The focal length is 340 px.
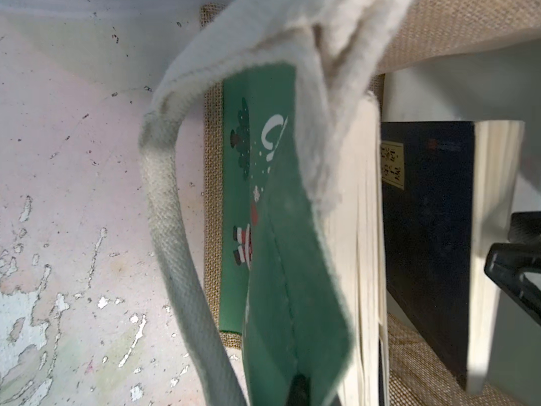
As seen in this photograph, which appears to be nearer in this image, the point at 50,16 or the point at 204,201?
the point at 50,16

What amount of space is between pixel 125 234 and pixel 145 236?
0.043 ft

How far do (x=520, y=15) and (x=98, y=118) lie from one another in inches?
9.61

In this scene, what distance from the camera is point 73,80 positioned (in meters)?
0.232

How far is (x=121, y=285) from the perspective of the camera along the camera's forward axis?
0.272 m

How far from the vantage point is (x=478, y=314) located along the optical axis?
17.4cm

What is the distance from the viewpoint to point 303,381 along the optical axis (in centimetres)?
8.8

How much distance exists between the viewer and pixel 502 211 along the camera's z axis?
15.5cm

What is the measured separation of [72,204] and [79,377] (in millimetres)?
123

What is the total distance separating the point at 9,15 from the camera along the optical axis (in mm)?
214

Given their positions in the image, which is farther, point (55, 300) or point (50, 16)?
point (55, 300)

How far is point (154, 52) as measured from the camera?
241 mm

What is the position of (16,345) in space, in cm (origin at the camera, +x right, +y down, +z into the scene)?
(-16.8, 8.8, 25.9)

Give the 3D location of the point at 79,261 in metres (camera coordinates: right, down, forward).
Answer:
(-0.131, 0.037, 0.259)

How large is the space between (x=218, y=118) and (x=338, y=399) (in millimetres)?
205

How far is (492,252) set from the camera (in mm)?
147

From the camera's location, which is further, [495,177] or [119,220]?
[119,220]

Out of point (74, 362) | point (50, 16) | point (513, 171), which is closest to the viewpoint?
point (513, 171)

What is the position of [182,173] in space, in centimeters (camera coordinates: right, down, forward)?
(-6.4, -2.2, 26.5)

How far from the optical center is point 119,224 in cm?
26.2

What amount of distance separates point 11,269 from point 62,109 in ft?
0.337

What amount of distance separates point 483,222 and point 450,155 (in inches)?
1.42

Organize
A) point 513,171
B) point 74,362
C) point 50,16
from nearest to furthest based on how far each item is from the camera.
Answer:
point 513,171, point 50,16, point 74,362
